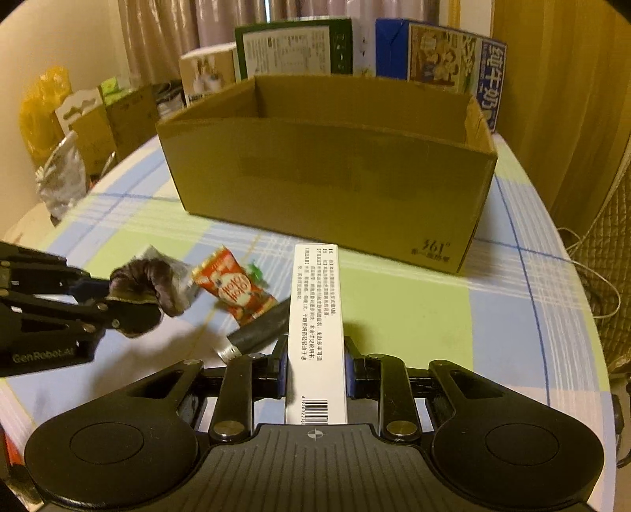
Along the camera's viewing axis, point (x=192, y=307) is 25.6cm out.
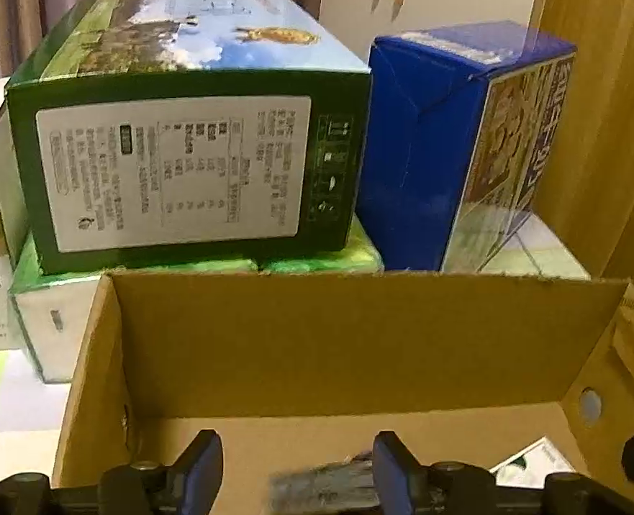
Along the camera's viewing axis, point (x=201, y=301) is 28.6cm out.
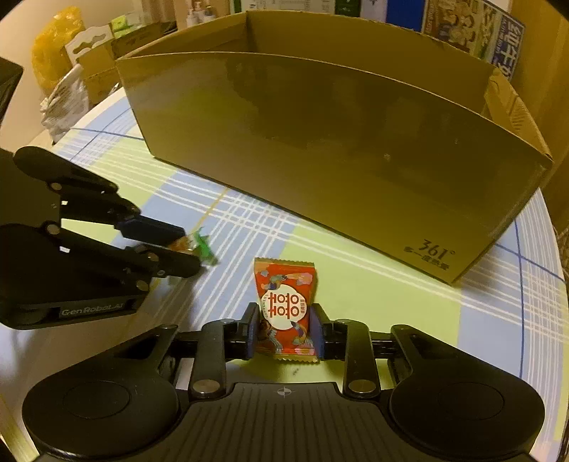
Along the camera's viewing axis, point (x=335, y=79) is 10.9cm out.
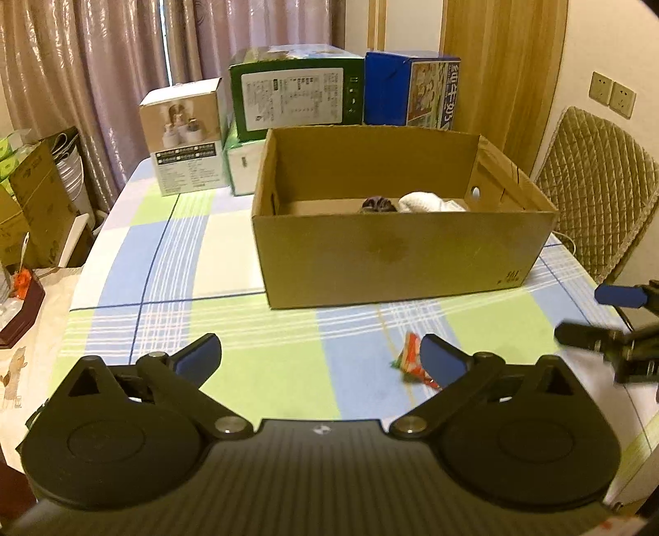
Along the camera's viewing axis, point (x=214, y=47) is 107.8cm out.
